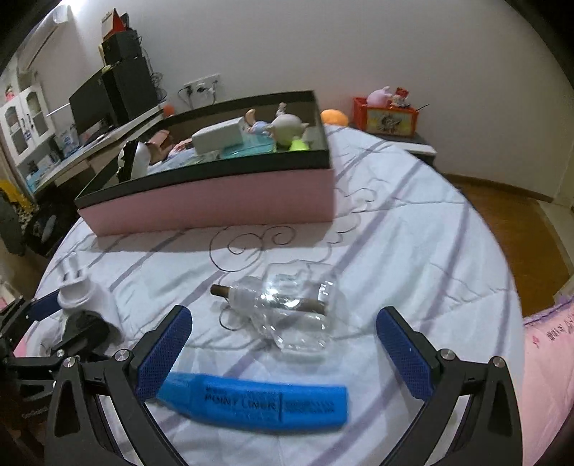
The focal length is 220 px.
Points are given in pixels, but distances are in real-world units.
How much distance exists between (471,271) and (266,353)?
144mm

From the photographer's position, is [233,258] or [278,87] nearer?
[233,258]

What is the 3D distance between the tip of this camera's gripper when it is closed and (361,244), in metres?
0.066

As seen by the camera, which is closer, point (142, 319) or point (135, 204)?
point (142, 319)

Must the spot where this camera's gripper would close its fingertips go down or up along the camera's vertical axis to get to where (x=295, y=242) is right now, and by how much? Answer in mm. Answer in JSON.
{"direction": "up", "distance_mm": 39}

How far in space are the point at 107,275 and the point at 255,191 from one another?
15.8 centimetres

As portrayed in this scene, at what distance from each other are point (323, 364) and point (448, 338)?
0.240ft

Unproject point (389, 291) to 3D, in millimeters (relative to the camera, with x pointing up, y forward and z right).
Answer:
(-27, 117, 63)

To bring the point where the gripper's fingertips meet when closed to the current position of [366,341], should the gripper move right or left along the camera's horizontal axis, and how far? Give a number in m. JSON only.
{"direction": "right", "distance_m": 0.043}

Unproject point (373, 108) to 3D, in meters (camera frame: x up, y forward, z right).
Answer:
(0.662, 0.853, 0.443)

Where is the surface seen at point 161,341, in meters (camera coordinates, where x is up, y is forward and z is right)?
(-0.039, 0.074, -0.049)

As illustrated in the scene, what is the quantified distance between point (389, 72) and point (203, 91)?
106.2cm

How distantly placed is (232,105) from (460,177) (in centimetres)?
172.9

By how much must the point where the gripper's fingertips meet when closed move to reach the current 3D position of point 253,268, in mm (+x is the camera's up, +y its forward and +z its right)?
(22, 14, -20)

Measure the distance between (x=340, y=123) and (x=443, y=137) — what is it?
2.723ft

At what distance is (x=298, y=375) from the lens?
9.6cm

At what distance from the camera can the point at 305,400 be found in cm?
8.0

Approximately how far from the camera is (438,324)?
9.7cm

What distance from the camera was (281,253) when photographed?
14.9 centimetres

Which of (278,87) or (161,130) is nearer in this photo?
(161,130)

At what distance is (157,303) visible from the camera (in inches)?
5.27

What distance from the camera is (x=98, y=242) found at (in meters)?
0.194

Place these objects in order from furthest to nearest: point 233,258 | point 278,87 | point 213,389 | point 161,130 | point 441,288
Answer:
point 278,87
point 161,130
point 233,258
point 441,288
point 213,389

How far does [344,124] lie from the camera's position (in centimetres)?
88.4

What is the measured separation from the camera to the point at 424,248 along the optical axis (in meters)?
0.131

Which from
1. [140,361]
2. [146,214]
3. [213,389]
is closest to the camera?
[140,361]

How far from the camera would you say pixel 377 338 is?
10.0cm
